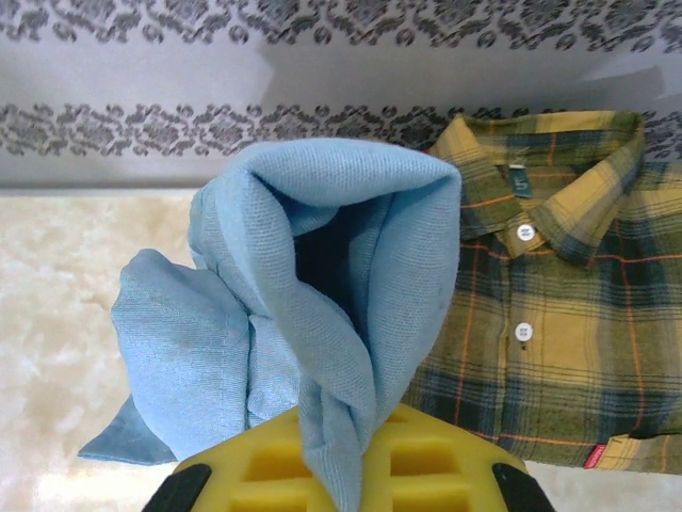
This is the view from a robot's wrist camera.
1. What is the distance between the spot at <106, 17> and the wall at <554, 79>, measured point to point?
13.2 inches.
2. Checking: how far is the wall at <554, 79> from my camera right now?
13.2 inches.
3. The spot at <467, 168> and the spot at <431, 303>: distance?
11.0 inches.
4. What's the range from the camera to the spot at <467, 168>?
12.9 inches.
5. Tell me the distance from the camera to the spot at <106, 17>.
10.9 inches.
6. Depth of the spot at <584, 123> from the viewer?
13.0 inches.
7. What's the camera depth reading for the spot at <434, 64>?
12.6 inches.
